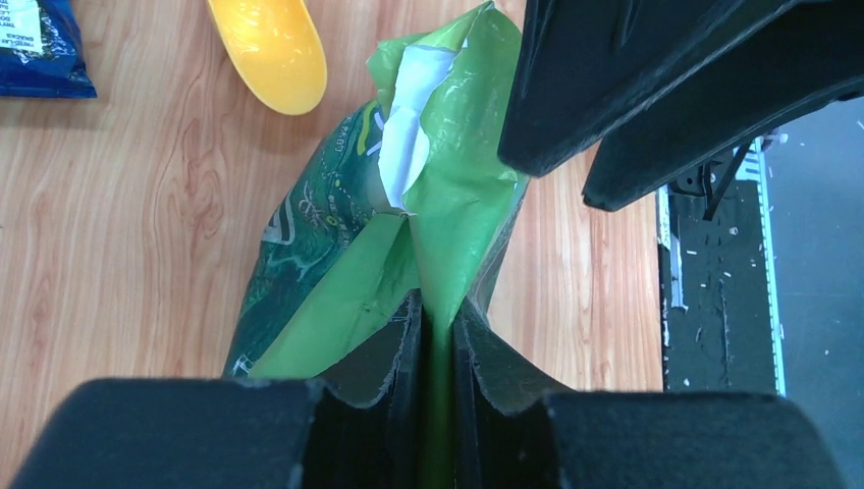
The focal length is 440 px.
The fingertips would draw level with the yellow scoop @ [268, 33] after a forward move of 22.0 centimetres.
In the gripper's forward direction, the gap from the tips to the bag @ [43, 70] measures 14.3 centimetres.
